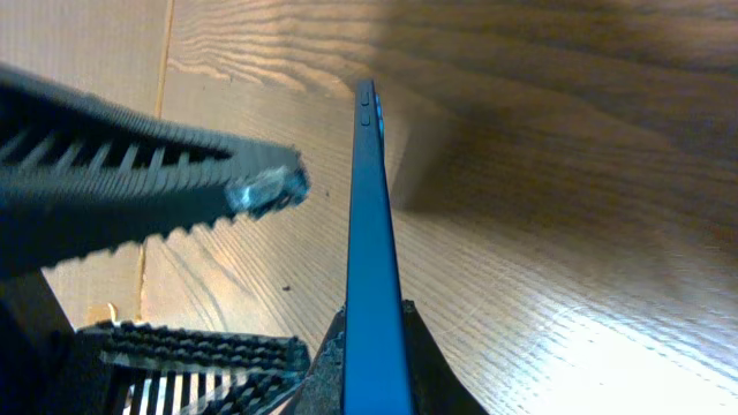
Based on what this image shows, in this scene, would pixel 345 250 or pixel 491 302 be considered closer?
pixel 491 302

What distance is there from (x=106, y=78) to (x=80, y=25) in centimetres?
7.3

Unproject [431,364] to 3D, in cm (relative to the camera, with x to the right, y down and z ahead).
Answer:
(1.3, 3.0, 7.1)

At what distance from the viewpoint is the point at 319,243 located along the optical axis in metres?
0.251

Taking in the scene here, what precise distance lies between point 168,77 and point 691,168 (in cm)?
64.3

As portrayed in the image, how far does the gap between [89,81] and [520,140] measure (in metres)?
0.639

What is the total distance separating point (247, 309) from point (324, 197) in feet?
0.506

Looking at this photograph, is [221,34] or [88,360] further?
[221,34]

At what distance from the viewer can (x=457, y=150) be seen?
0.561 ft

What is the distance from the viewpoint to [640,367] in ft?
0.381

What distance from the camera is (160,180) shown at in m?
0.059

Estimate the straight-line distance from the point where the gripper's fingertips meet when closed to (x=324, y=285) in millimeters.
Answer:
155

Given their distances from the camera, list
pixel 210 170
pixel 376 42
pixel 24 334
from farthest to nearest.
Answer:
pixel 376 42 > pixel 24 334 > pixel 210 170

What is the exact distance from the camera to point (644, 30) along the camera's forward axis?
118 millimetres

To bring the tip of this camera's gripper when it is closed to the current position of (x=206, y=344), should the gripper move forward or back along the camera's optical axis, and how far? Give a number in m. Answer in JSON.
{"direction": "forward", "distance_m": 0.032}

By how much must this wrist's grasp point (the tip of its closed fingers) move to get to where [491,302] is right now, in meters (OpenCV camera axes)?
(0.053, 0.006, 0.061)

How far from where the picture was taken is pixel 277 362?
4.74 inches

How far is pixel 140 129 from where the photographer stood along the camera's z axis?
0.244 ft

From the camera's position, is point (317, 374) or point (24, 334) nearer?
point (317, 374)

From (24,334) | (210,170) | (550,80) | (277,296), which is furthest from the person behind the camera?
(277,296)

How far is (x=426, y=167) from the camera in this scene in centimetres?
18.4

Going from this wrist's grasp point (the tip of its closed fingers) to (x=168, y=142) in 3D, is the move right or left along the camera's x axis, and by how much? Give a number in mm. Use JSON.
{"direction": "left", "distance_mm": 39}

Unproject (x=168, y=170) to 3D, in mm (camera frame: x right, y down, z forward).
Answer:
(-33, -6, 62)

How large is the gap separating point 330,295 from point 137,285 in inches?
23.64

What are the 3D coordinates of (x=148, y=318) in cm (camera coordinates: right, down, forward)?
(-37.3, 19.4, 63.7)

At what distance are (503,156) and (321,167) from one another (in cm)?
13.3

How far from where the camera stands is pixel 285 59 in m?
0.296
